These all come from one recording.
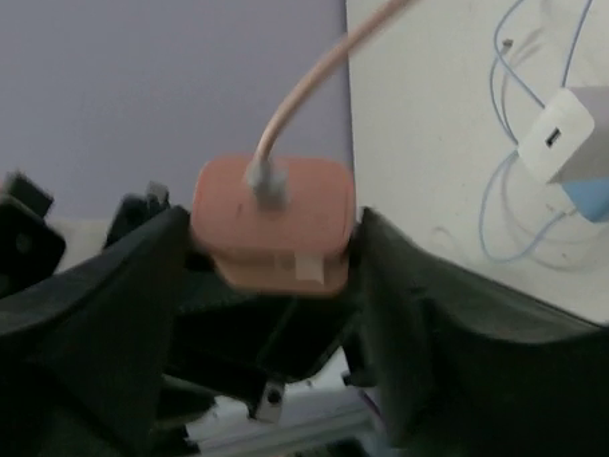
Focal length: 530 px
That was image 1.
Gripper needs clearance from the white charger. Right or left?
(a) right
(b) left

b

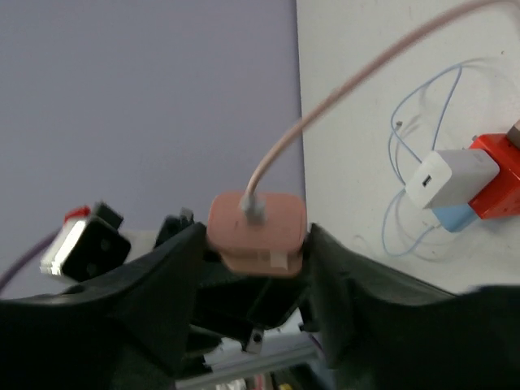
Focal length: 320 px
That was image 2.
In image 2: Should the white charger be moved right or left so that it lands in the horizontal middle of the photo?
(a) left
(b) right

a

